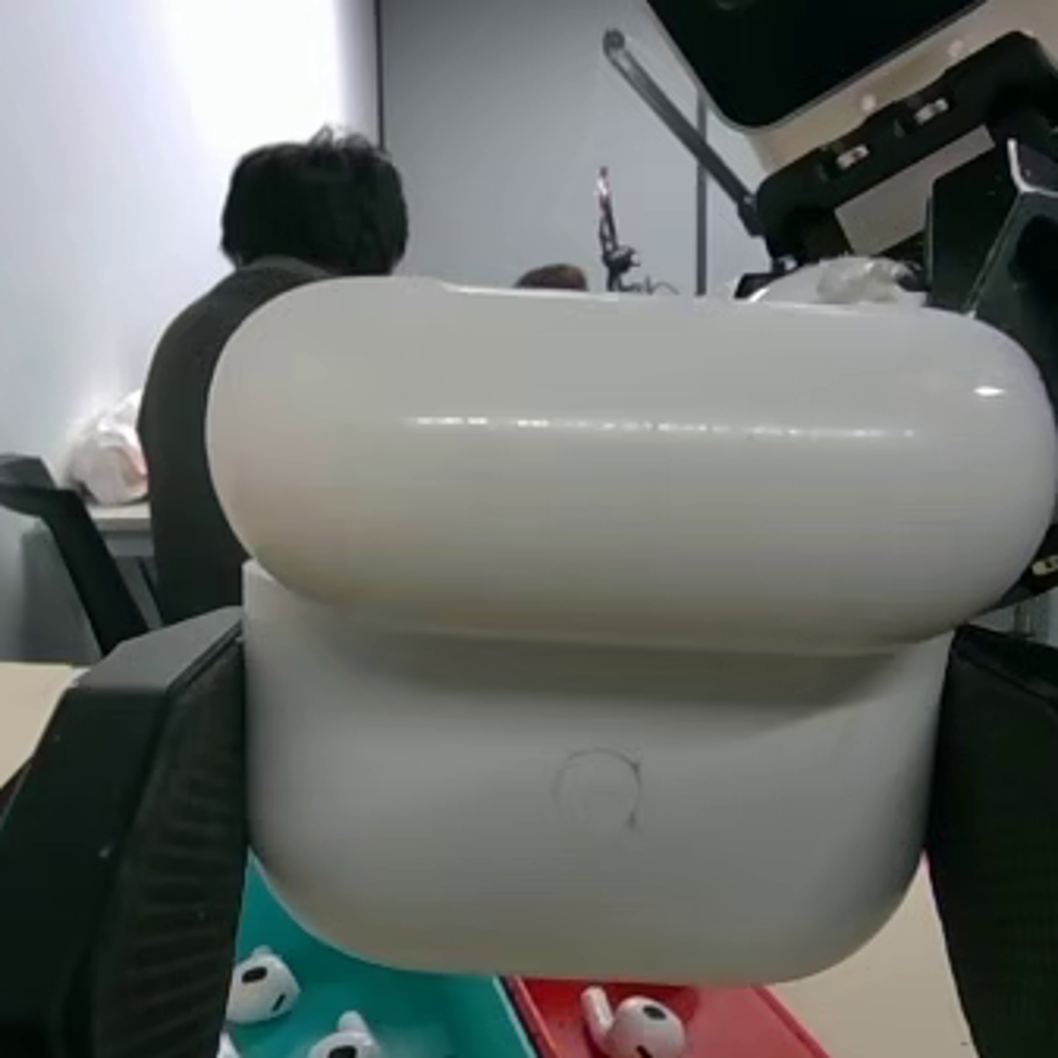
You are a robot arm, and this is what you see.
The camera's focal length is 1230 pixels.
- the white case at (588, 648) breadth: 5.0 cm
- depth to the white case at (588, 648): 8.4 cm
